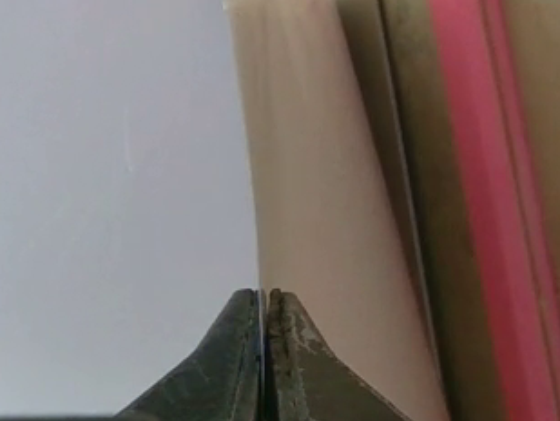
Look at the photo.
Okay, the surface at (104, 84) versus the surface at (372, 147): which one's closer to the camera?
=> surface at (372, 147)
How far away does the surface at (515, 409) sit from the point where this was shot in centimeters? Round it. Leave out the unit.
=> 27
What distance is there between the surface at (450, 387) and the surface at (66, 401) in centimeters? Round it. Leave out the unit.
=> 43
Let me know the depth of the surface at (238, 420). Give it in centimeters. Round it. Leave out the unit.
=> 9
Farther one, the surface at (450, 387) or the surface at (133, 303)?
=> surface at (133, 303)
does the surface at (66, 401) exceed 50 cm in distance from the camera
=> yep
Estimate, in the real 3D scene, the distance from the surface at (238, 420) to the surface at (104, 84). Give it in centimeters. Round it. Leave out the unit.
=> 61
